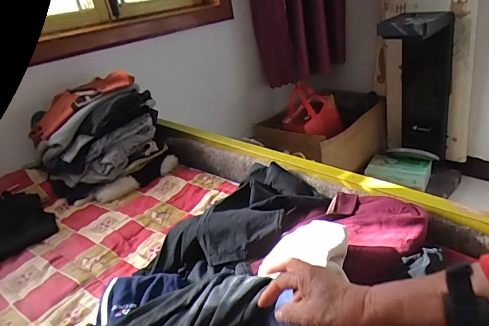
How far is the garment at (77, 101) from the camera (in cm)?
111.7
